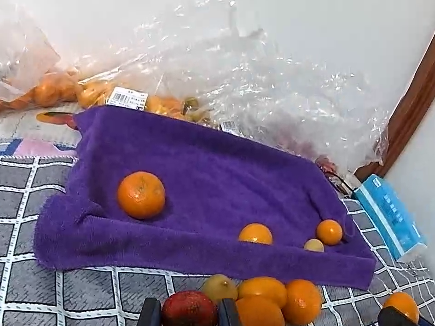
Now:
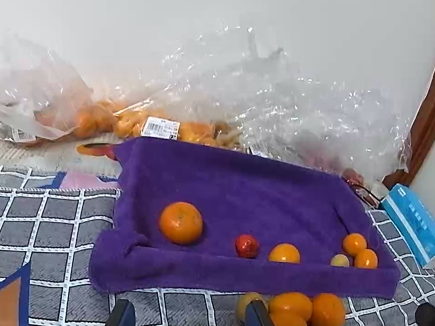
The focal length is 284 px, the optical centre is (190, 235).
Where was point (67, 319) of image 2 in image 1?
[7, 299]
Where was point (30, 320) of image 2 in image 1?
out of view
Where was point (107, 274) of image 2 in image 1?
[54, 247]
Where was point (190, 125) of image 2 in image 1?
[159, 98]
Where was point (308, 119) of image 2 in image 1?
[284, 100]
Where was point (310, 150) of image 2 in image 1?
[284, 132]
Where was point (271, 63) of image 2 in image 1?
[250, 42]
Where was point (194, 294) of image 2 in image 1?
[154, 274]
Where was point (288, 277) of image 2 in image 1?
[260, 259]
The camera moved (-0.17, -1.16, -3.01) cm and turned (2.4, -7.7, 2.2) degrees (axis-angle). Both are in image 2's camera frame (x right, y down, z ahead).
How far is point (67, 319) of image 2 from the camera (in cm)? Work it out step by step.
Same point in image 1: (7, 299)
Lens distortion: too large to triangulate
Depth ≈ 19.6 cm
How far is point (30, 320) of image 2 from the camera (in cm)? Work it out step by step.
Same point in image 1: out of view, so can't triangulate
Depth ≈ 18.5 cm
